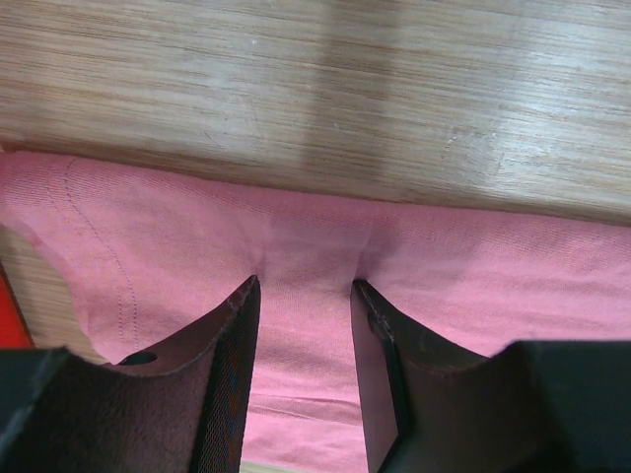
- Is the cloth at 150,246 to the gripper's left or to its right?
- left
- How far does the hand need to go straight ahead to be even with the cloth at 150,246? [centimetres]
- around 1.2 cm
